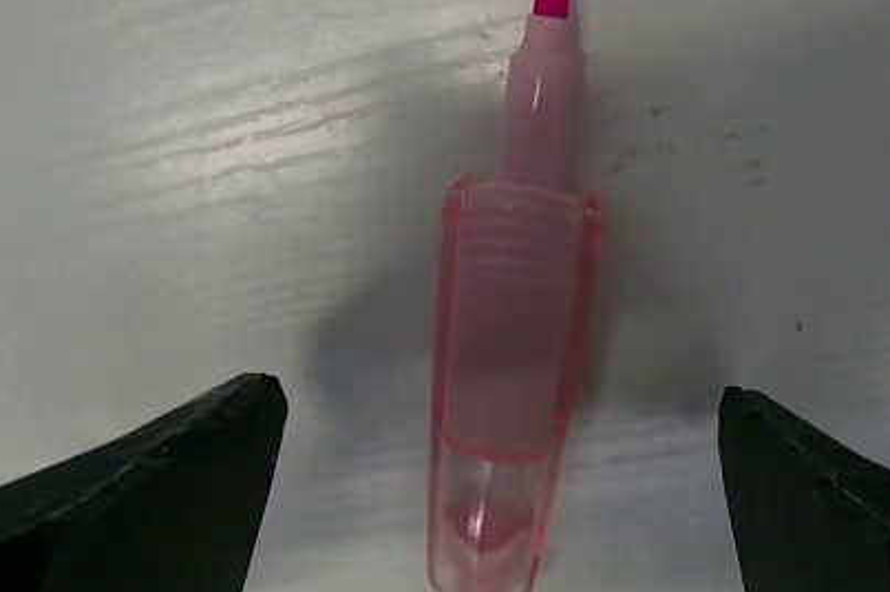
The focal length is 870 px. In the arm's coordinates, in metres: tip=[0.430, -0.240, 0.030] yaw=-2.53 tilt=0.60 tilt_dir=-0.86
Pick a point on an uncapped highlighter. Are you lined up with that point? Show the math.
Uncapped highlighter: at (504, 407)
Going straight down, the gripper lands at: (496, 393)
Offset right in the picture ≈ 0.001 m
Offset up in the picture ≈ -0.003 m
Picture right, in the arm's axes = (cos(yaw), sin(yaw)) = (cos(-2.53), sin(-2.53)) = (-0.819, -0.574)
Picture up, in the arm's axes = (-sin(yaw), cos(yaw)) = (0.574, -0.819)
Move = offset right * picture right + offset up * picture up = 0.001 * (-0.819, -0.574) + (-0.003) * (0.574, -0.819) = (-0.003, 0.002) m
Goal = tip + move = (0.430, -0.240) + (-0.003, 0.002) = (0.427, -0.238) m
Distance to move = sqrt((-0.003)^2 + 0.002^2) = 0.004 m
Lined up (within 0.02 m)? 0.004 < 0.02, so yes
